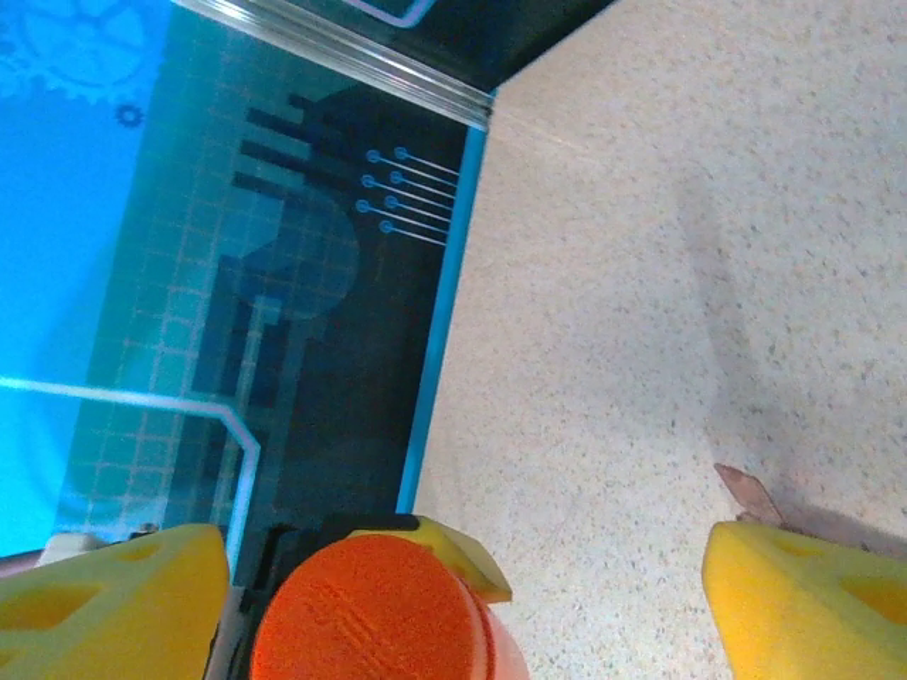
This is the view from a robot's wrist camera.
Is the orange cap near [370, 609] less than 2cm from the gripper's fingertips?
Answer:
no
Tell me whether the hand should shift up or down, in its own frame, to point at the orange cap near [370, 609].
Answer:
down
